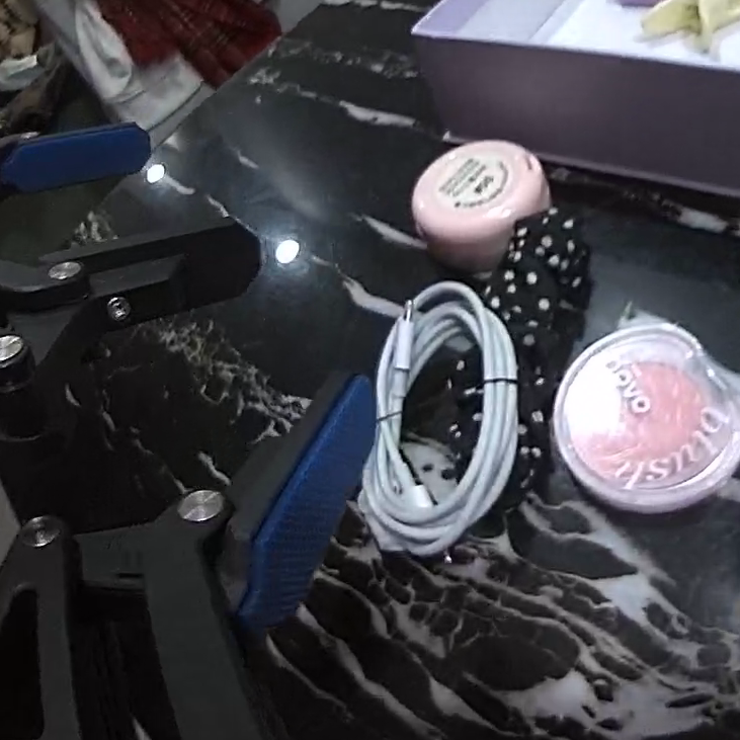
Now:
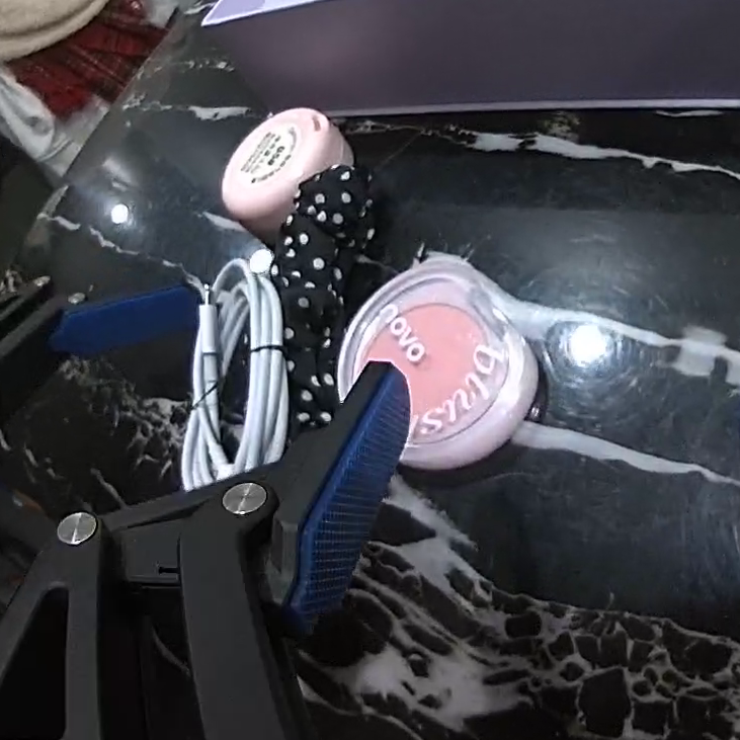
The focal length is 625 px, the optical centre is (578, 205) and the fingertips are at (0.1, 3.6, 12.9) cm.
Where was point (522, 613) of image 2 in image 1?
[714, 645]
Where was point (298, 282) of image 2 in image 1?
[520, 318]
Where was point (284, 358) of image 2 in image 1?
[515, 393]
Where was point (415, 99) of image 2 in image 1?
[616, 160]
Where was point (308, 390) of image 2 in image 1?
[526, 424]
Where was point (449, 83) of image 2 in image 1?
[655, 154]
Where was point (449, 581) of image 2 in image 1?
[646, 614]
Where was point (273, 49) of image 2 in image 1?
[476, 75]
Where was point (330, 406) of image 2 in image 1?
[538, 441]
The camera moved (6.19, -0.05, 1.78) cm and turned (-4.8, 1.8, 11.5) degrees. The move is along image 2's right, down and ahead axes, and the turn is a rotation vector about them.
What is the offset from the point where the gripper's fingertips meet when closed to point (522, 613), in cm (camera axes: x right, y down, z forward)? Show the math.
In image 1: (714, 645)
Lens distortion: too large to triangulate
Depth by eye: about 11.6 cm
Right of the camera: about -1.2 cm
Down from the camera: about 9.0 cm
From the fingertips = (right, down, depth) - fingertips = (-1.2, 9.0, 11.6) - (0.1, 3.6, 12.9) = (-1.3, 5.4, -1.3) cm
Between the fingers? no
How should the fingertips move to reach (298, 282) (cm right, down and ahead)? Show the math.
In image 1: (520, 318)
Lens distortion: too large to triangulate
Depth by eye: about 16.1 cm
Right of the camera: about -7.8 cm
Down from the camera: about 2.1 cm
From the fingertips = (right, down, depth) - fingertips = (-7.8, 2.1, 16.1) - (0.1, 3.6, 12.9) = (-7.9, -1.5, 3.2) cm
Between the fingers? no
